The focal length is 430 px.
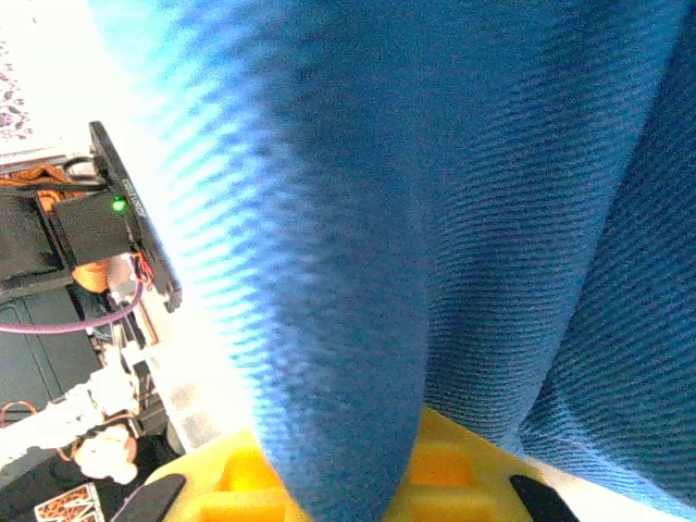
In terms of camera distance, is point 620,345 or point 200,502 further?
point 620,345

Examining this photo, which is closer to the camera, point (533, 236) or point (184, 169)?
point (184, 169)

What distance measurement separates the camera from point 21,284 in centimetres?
33.6

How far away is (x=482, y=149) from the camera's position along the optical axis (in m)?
0.077

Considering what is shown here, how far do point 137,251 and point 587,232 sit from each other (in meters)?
0.420

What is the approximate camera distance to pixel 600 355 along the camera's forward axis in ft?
0.294

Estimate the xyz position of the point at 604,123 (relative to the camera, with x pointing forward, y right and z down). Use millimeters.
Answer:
(75, 46, -25)

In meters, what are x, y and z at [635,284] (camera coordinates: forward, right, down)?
(0.083, 0.056, 0.004)

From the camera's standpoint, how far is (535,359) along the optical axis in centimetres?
9.3

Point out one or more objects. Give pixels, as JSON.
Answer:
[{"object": "pants", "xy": [457, 196]}]

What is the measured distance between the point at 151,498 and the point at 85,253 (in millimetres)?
384

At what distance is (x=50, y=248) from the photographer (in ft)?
1.159

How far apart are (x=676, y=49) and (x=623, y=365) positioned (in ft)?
0.193

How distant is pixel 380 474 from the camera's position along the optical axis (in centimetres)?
6.1

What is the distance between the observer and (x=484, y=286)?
0.292ft

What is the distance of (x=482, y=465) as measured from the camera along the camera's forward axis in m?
0.065

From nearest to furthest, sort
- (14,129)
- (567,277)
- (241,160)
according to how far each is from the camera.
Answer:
(241,160) < (567,277) < (14,129)

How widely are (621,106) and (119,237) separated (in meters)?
0.415
